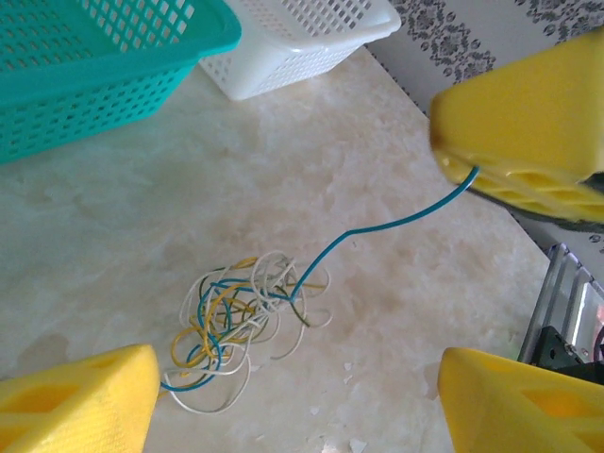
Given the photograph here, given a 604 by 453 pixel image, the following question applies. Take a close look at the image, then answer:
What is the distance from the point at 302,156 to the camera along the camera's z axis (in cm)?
39.8

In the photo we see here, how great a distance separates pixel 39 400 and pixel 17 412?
0.011m

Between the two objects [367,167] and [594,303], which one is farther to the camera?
[594,303]

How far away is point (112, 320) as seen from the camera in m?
0.232

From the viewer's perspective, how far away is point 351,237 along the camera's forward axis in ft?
1.232

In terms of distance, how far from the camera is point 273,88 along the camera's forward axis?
407mm

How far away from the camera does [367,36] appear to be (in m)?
0.370

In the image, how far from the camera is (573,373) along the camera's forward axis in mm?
373

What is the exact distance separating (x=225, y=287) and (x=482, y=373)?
21.7 cm

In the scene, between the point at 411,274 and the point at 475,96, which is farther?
the point at 411,274

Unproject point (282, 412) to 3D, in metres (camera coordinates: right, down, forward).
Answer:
(-0.009, 0.127, 0.256)

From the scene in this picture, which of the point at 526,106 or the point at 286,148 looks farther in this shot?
the point at 286,148

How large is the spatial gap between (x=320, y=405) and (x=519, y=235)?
1.458 feet

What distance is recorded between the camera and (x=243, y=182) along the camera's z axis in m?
0.339

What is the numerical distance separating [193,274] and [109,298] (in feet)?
0.192

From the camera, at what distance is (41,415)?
61 mm

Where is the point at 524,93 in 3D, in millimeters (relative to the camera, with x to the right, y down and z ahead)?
(54, -32, 87)

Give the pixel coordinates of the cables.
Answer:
[241,320]
